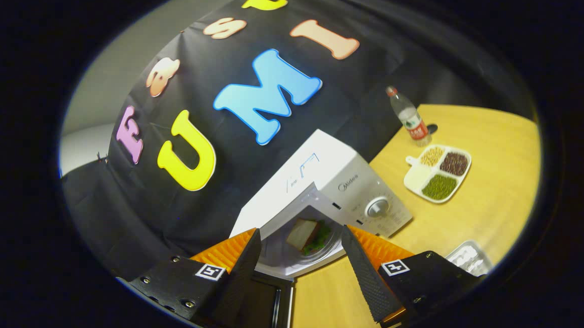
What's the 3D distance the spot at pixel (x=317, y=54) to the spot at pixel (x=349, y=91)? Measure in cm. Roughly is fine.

21

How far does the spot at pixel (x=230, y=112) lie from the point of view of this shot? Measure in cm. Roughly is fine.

55

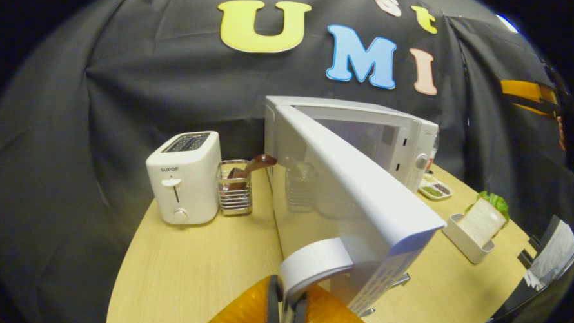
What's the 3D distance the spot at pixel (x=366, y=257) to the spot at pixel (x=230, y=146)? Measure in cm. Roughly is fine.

67

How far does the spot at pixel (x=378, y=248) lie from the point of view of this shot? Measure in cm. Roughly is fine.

8

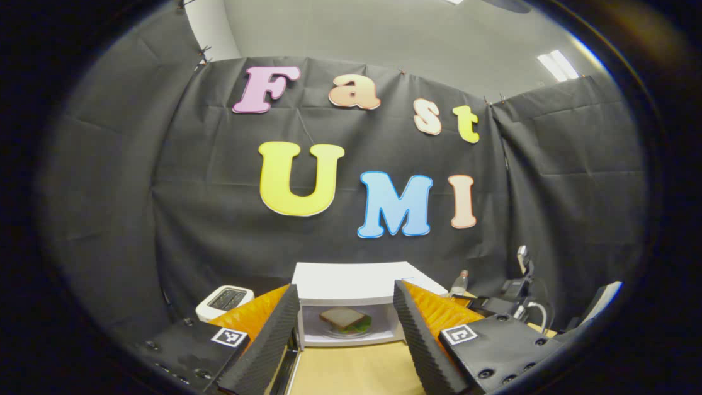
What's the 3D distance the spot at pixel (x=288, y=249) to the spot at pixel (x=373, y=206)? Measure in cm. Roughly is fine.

41

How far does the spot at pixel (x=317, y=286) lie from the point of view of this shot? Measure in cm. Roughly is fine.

49

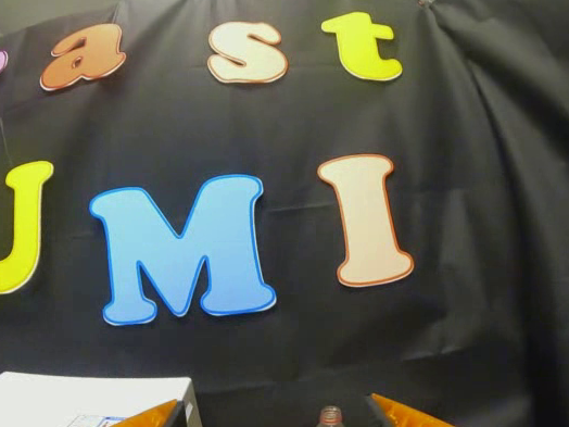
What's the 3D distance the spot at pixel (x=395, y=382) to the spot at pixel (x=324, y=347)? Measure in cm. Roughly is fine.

19

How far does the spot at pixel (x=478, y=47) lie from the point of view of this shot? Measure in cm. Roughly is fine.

72

